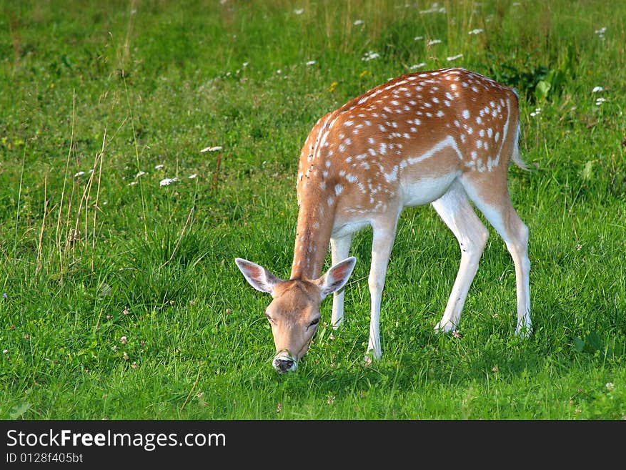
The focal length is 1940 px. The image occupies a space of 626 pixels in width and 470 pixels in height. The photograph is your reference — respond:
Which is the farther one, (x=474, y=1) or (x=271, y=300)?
(x=474, y=1)

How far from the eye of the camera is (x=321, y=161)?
12922 mm

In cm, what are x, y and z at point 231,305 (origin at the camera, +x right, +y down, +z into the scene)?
(-57, 50, 1370)

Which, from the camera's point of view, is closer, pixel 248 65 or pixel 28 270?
pixel 28 270

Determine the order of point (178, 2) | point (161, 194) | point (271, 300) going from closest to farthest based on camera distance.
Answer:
point (271, 300)
point (161, 194)
point (178, 2)

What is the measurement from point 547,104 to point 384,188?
7.31m

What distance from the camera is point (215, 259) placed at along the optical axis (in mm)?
15039

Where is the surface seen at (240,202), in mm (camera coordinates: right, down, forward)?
(-649, -294, 17359)

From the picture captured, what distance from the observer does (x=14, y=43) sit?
25.3m

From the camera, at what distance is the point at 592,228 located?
614 inches

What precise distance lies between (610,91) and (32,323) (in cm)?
912

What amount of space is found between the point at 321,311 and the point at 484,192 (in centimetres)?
150

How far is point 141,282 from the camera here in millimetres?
13977

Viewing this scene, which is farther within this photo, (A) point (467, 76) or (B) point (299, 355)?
(A) point (467, 76)

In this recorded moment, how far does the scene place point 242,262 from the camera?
11812 millimetres

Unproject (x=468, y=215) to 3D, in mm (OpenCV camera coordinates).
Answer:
(1159, -144, 14469)

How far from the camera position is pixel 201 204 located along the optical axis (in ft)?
57.0

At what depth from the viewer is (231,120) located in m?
21.0

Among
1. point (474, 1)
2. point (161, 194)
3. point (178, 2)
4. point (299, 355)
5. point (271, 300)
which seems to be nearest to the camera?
point (299, 355)

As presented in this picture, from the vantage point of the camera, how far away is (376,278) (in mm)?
12789

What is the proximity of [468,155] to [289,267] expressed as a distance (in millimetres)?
1958

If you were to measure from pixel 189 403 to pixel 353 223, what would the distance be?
2.28 meters
